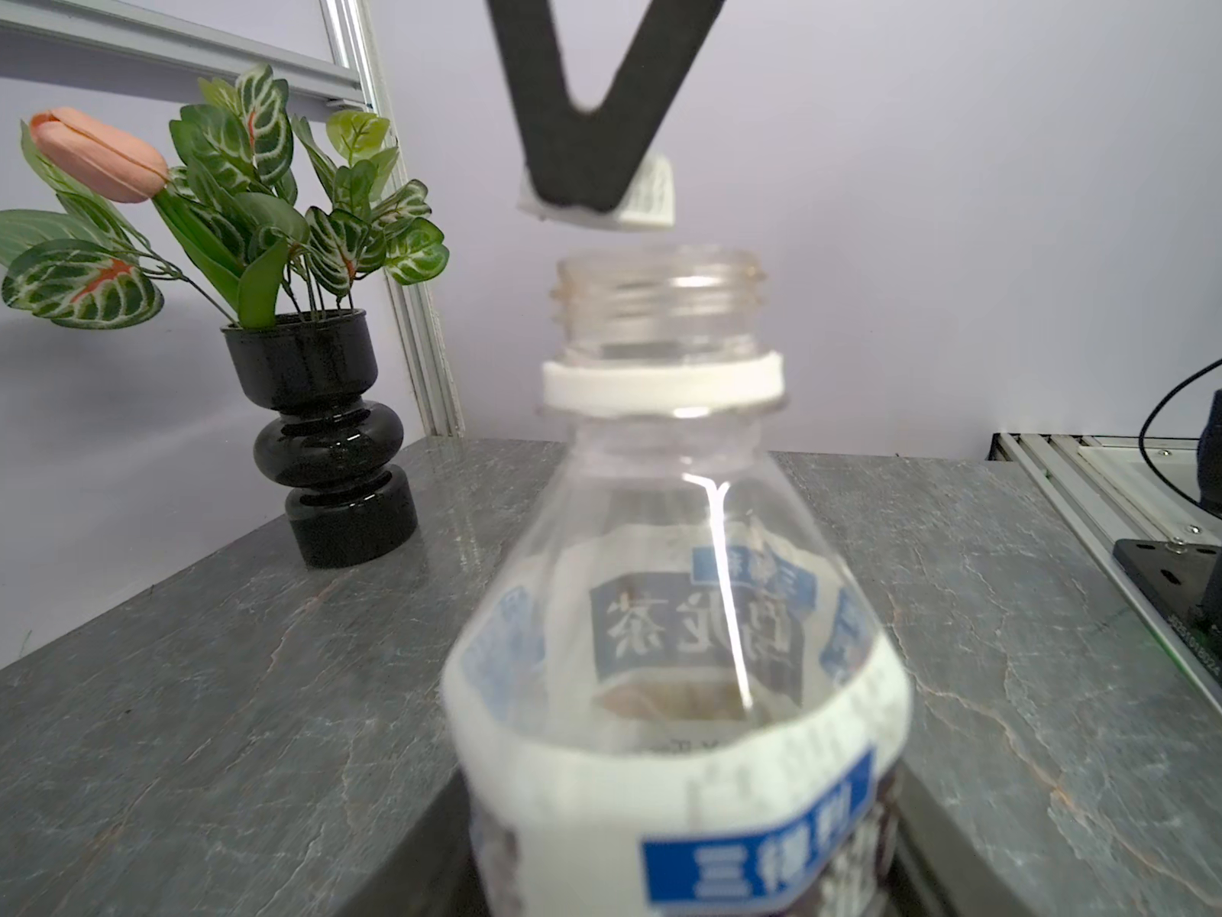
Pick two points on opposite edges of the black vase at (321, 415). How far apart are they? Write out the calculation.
Physical size ≈ 18.1 cm
Endpoints: (297, 315), (357, 562)
Apparent size = √((357 - 297)² + (562 - 315)²) = 254 px
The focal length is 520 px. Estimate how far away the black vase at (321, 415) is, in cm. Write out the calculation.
Distance = focal length × physical size / apparent size = 520 × 18.1 / 254 = 37.1 cm
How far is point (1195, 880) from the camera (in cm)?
18.9
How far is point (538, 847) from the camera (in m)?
0.047
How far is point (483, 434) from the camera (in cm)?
73.4
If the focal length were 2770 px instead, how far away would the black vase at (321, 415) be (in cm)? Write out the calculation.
Distance = focal length × physical size / apparent size = 2770 × 18.1 / 254 = 197.4 cm
